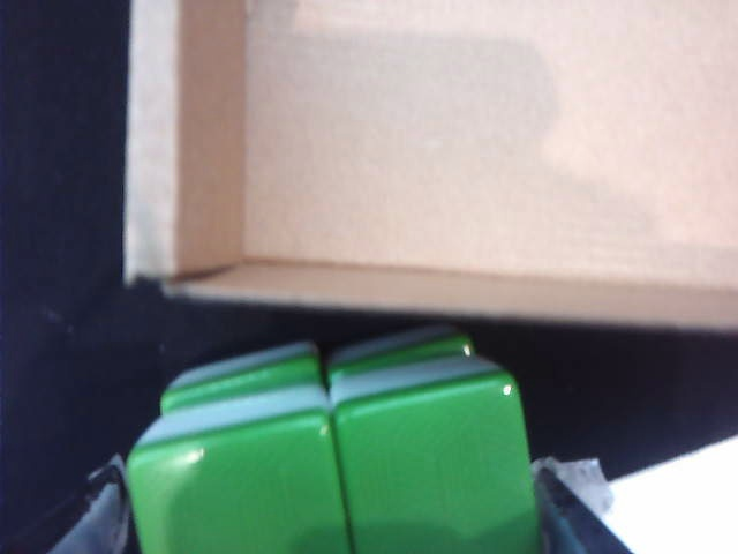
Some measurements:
Query: Would you say the box at column 496, row 158 is left or right of the gripper? Return JSON.
Result: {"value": "right"}
Query: How big a vertical shift, in the end effector's frame, aims the gripper at the box at column 496, row 158 in m? Return JSON. Positive means up.
Result: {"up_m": 0.042}
Query: How far should I advance the hand so its fingertips are level with the box at column 496, row 158 in m? Return JSON.
Result: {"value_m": 0.066}
